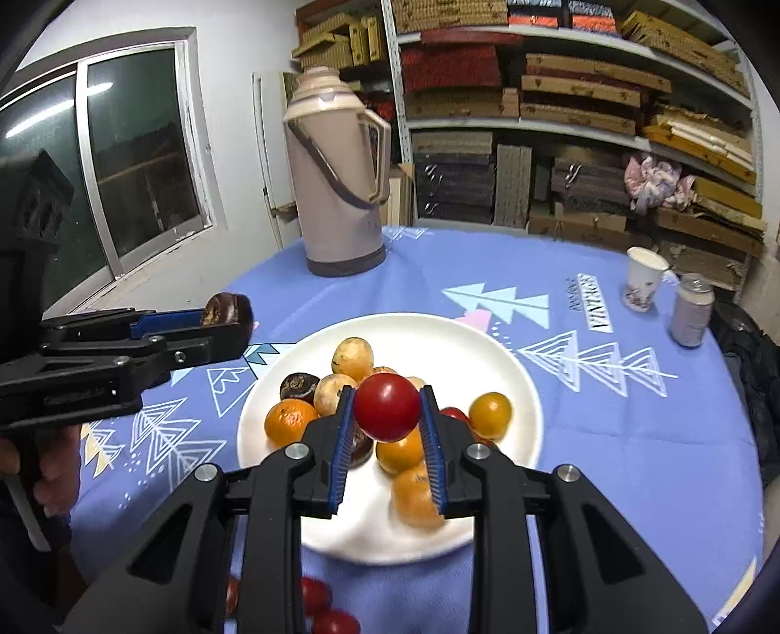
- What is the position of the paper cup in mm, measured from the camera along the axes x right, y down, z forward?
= (386, -28, 337)
